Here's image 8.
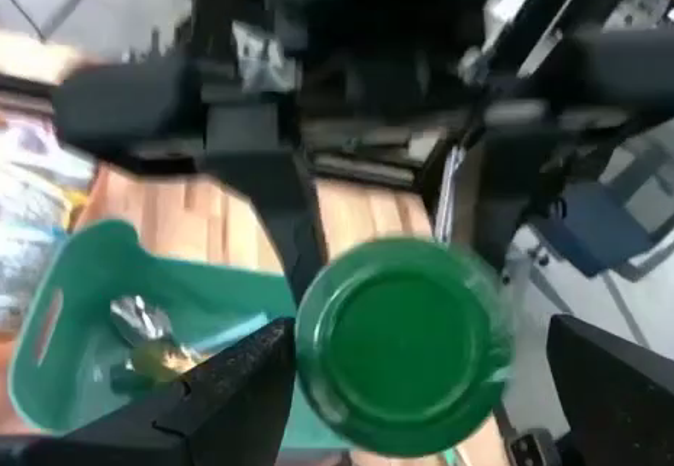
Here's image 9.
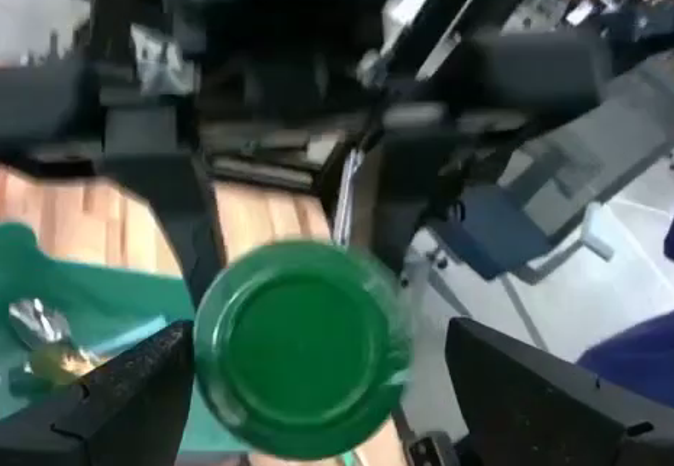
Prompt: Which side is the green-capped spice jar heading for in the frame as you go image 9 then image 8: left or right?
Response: Right.

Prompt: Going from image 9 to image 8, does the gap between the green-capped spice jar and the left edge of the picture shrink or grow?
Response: Grow.

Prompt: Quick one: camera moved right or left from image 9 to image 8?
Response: Left.

